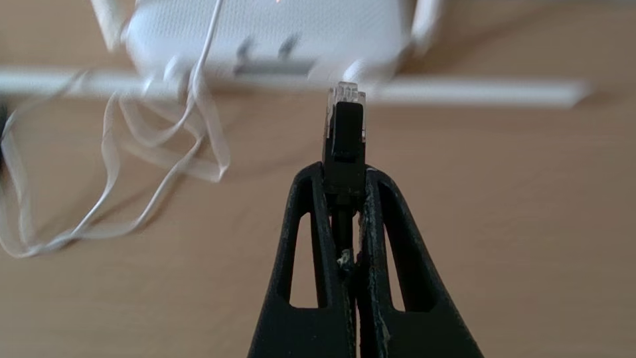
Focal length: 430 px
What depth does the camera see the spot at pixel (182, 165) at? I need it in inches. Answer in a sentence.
The estimated depth of the spot at pixel (182, 165) from the camera is 12.3 inches.
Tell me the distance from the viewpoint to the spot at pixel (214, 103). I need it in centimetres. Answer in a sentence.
Relative to the camera, the spot at pixel (214, 103) sits at a depth of 33.7 centimetres.
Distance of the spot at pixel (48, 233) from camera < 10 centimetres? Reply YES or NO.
NO
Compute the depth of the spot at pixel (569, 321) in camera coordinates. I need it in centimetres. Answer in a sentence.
The depth of the spot at pixel (569, 321) is 26.4 centimetres.
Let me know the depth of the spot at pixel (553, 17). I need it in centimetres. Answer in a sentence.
The camera is separated from the spot at pixel (553, 17) by 37.6 centimetres.
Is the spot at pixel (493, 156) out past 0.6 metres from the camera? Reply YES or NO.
NO
